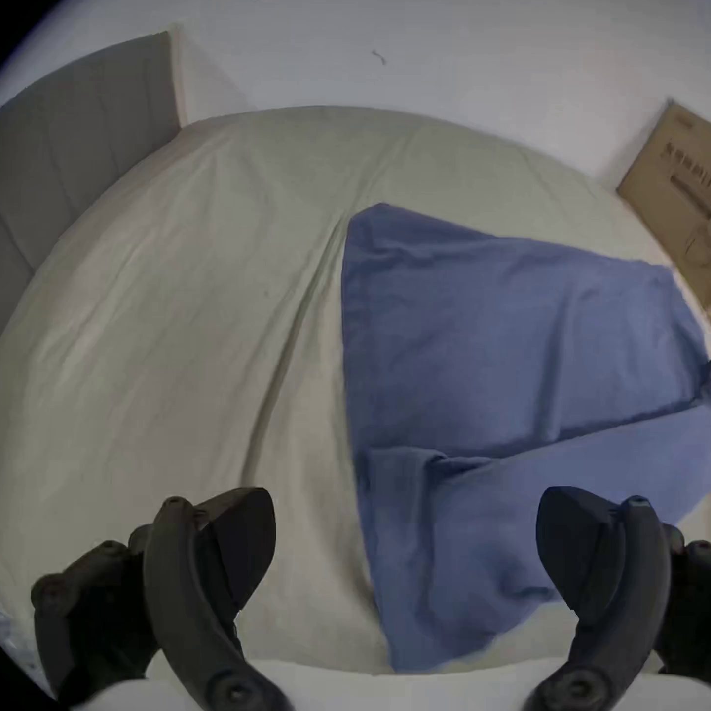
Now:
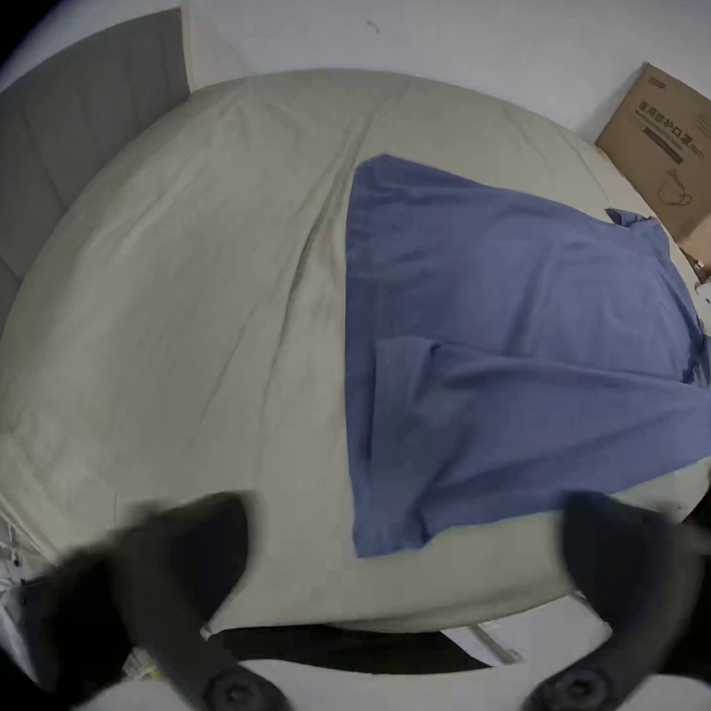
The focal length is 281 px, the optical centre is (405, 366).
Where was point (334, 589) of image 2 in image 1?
out of view
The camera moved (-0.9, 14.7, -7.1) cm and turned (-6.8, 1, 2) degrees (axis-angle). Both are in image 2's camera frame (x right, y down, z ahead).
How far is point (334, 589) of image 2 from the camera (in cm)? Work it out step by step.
Same point in image 1: out of view, so can't triangulate
Depth ≈ 12.9 cm
